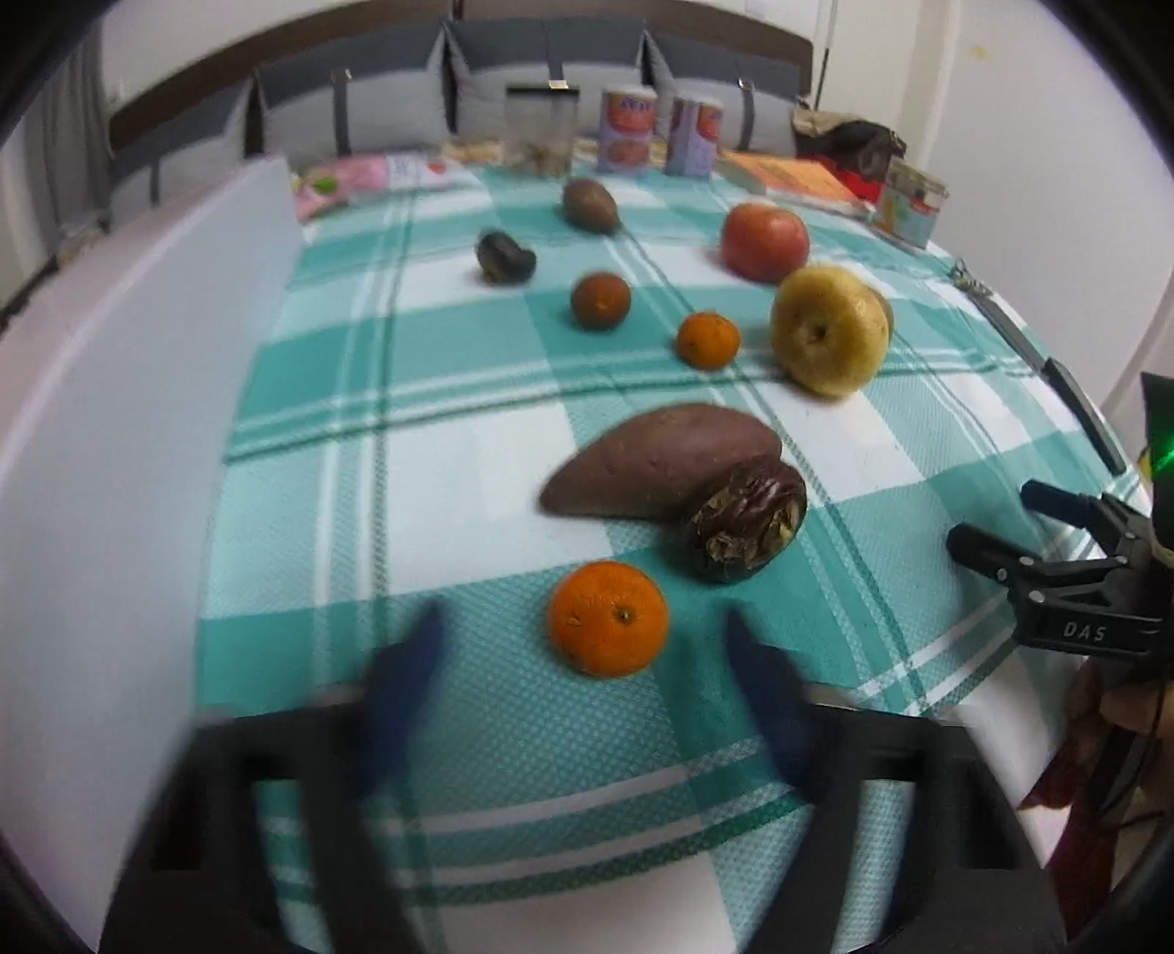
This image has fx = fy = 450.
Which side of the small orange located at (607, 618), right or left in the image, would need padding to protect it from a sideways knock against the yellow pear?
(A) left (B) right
B
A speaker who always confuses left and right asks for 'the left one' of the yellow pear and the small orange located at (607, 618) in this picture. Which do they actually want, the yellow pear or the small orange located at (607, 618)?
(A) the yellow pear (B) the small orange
A
